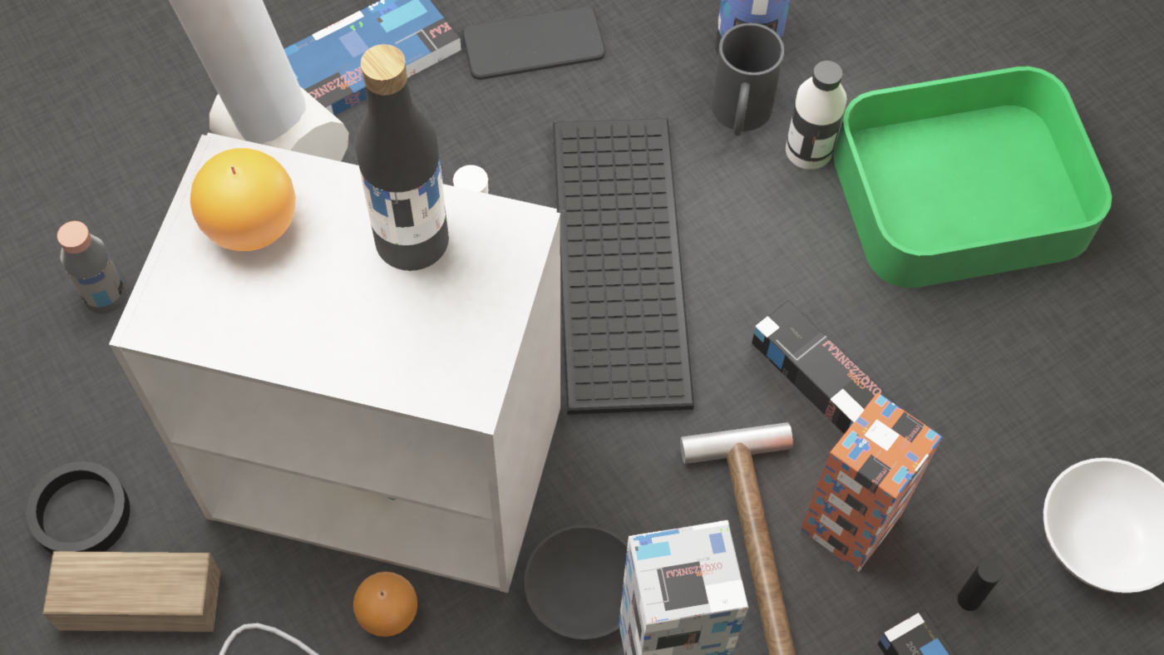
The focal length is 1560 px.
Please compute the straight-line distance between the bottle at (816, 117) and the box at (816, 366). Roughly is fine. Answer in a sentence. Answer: The Euclidean distance from the bottle at (816, 117) to the box at (816, 366) measures 0.3 m.
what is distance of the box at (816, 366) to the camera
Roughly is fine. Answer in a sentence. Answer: From where the picture was taken, the box at (816, 366) is about 1.6 m away.
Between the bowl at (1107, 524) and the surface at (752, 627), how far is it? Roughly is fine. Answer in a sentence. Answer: The surface at (752, 627) and the bowl at (1107, 524) sit about 0.4 m from each other.
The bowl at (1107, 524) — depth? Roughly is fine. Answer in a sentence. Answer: From where the picture was taken, the bowl at (1107, 524) is about 1.6 m away.
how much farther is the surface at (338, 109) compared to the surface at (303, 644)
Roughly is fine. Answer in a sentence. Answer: From the camera, the surface at (338, 109) is more distant than the surface at (303, 644) by 0.3 m.
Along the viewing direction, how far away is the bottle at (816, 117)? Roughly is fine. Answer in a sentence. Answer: Relative to the camera, the bottle at (816, 117) sits at a depth of 1.7 m.
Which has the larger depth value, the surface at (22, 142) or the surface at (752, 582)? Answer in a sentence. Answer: Comparing how far the surface at (22, 142) and the surface at (752, 582) are from the camera, the farther is the surface at (22, 142).
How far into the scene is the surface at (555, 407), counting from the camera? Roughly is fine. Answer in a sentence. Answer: In this image, the depth of the surface at (555, 407) is roughly 1.6 m.
